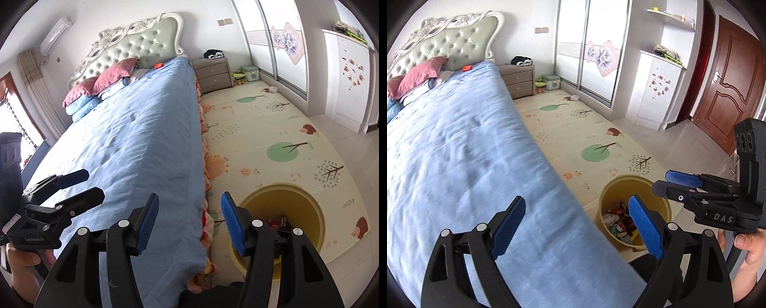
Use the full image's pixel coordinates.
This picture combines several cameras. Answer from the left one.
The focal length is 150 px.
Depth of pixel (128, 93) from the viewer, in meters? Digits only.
0.886
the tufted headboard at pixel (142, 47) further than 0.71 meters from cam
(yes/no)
Yes
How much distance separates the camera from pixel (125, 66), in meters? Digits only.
1.299
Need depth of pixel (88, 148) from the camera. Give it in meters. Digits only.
0.418
